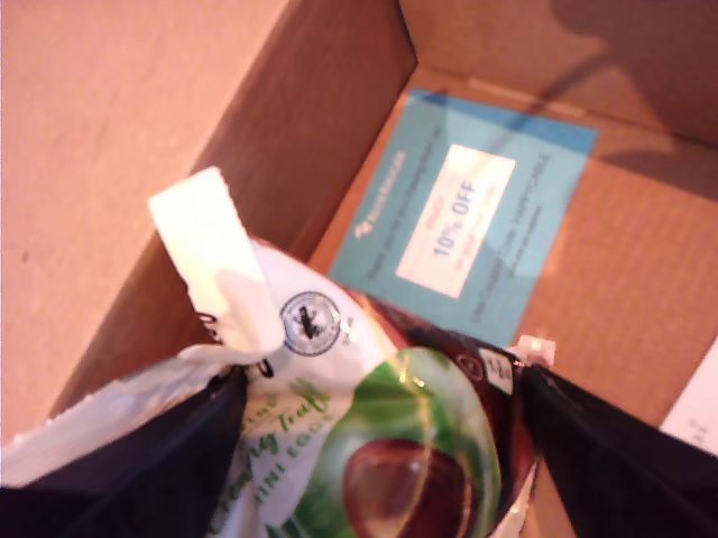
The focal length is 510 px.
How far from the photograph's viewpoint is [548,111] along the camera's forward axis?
0.158 metres

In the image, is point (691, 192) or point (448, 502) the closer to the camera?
point (448, 502)

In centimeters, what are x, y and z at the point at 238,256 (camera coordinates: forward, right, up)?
(10.5, -2.7, 0.4)

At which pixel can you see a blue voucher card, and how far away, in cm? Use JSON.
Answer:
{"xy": [471, 223], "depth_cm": 15.6}

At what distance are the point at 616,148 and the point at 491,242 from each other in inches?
1.75

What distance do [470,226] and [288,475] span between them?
9.0 cm

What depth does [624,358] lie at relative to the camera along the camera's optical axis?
0.444 feet

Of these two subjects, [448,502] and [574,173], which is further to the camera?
[574,173]

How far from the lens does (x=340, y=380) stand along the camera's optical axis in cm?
10.5

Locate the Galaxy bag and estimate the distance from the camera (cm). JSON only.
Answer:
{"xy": [336, 448], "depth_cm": 10.3}

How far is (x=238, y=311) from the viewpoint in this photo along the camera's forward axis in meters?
0.102

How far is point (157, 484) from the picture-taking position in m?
0.090

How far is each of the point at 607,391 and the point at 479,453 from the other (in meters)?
0.046

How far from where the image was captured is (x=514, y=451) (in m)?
0.121

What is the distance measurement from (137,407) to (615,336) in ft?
0.386

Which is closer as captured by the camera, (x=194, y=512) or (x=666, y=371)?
(x=194, y=512)

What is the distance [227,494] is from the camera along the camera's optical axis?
10.6cm

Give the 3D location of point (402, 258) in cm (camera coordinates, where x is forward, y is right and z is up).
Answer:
(16.0, 1.1, 0.5)

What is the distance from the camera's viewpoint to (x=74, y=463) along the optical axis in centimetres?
8.8
